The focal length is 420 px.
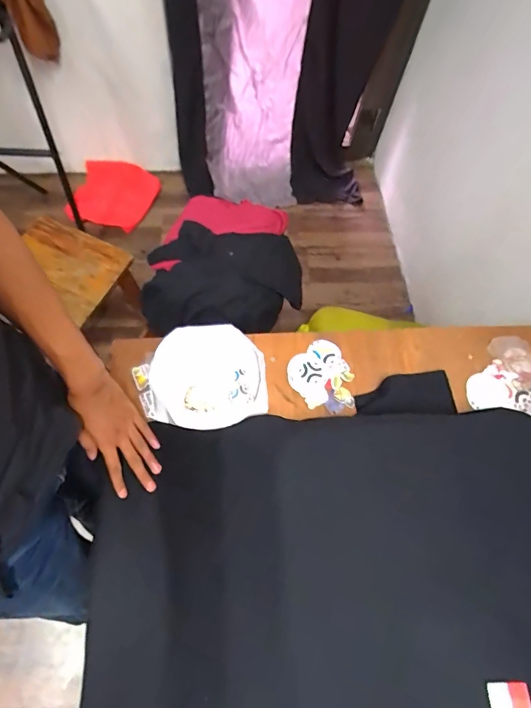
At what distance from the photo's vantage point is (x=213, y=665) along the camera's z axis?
0.487 m

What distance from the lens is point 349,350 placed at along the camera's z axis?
74.0 cm

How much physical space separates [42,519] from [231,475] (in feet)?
0.829

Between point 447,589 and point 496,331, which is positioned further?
point 496,331

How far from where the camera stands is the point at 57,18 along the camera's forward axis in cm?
139.3

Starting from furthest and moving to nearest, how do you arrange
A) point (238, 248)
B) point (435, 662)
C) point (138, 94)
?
point (138, 94)
point (238, 248)
point (435, 662)

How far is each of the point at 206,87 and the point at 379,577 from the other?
1.735 metres

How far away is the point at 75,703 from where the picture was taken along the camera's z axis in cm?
109.3

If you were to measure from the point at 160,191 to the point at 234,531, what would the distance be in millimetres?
1817

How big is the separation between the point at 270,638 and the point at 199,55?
1.770 metres

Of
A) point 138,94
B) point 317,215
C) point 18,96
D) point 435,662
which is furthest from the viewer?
point 317,215

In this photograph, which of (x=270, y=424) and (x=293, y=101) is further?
(x=293, y=101)

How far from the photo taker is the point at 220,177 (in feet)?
6.431

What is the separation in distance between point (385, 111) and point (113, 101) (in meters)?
1.107

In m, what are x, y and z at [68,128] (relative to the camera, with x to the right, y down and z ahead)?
(-0.845, -0.962, 1.748)

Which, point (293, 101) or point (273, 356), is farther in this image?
point (293, 101)

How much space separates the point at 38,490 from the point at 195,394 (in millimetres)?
266

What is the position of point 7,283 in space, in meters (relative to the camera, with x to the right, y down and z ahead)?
(-0.279, -0.076, 0.433)

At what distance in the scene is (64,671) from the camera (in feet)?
3.710

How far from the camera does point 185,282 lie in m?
1.060

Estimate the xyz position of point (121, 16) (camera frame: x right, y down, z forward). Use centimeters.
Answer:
(-48.5, -112.5, 139.1)

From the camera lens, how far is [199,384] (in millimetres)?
669

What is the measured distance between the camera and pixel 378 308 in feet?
5.857
